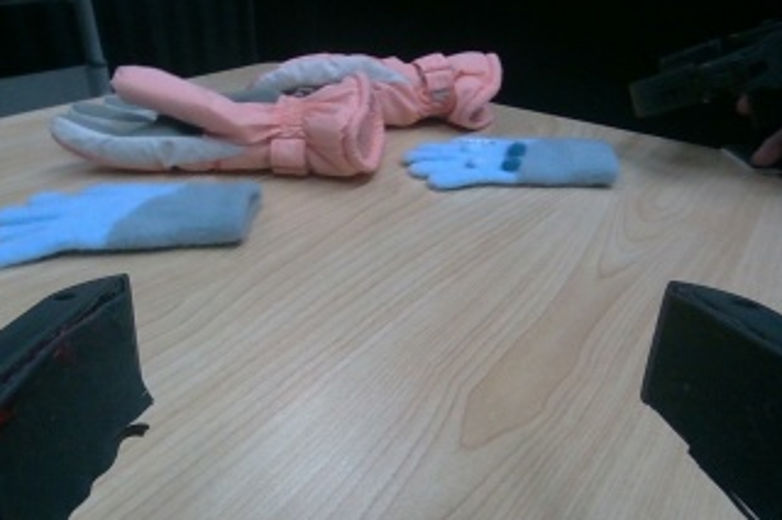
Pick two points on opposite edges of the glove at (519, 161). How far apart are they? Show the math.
Physical size ≈ 13.1 cm
Opposite edges: (409, 165), (614, 158)
Size in the image = √((614 − 409)² + (165 − 158)²) = 205 px
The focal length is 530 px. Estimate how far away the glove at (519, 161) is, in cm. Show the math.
Depth = focal length × physical size / size in the image = 530 × 13.1 / 205 = 33.9 cm
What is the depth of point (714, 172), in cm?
36.3
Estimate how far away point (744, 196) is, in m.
0.33
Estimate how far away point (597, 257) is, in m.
0.26
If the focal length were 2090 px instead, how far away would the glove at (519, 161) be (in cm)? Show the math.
Depth = focal length × physical size / size in the image = 2090 × 13.1 / 205 = 133.6 cm
